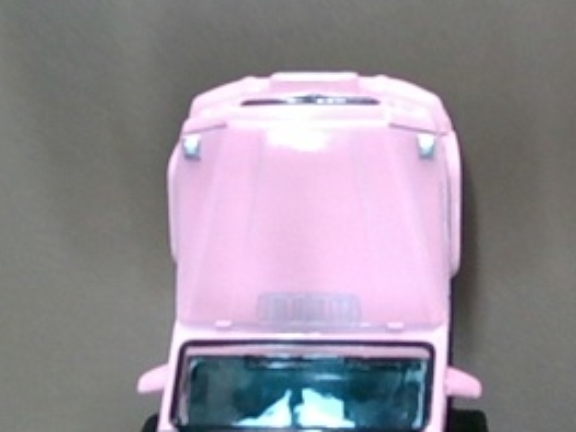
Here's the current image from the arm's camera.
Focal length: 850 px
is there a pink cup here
no
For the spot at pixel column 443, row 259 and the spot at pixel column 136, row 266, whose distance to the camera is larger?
Between the spot at pixel column 443, row 259 and the spot at pixel column 136, row 266, the more distant from the lens is the spot at pixel column 136, row 266.
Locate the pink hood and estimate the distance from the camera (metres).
column 314, row 240, 0.14 m
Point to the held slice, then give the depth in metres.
I can't spot any held slice.
